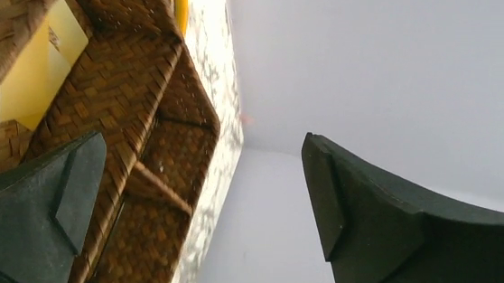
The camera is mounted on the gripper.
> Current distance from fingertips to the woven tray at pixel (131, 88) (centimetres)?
11.0 cm
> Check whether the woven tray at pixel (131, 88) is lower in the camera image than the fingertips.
no
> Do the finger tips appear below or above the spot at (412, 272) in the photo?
above
